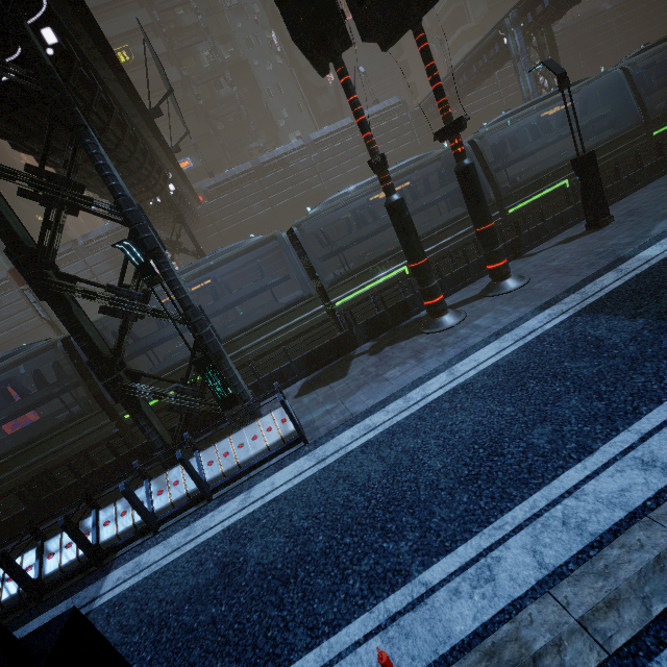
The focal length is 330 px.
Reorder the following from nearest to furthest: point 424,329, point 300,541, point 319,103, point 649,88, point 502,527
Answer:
point 502,527, point 300,541, point 424,329, point 649,88, point 319,103

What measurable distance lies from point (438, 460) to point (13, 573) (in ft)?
26.8

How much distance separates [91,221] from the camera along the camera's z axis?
239 ft

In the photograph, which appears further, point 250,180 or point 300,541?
point 250,180

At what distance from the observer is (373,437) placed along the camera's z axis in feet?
21.3

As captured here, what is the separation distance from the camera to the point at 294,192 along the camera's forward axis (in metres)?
34.6

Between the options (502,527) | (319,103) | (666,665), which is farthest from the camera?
(319,103)

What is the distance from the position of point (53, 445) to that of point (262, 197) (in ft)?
94.9

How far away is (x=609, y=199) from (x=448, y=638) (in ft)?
53.5

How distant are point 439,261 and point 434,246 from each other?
0.63m

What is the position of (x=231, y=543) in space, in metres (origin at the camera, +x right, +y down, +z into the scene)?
(-1.71, 3.53, 5.61)

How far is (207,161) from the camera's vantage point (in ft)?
134

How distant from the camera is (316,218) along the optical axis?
19562 mm

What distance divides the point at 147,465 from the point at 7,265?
17.7 metres

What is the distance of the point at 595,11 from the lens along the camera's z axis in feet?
134

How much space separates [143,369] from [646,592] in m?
38.0

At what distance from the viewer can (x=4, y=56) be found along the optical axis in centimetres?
855

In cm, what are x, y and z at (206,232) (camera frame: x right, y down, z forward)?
(-1259, -1000, 3316)

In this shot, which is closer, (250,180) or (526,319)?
(526,319)

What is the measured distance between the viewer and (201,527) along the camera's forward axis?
6.37 metres

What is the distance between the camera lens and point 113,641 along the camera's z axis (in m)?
4.87

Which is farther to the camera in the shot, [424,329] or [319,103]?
[319,103]

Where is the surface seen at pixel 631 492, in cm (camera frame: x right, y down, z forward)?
(318, 170, 356)
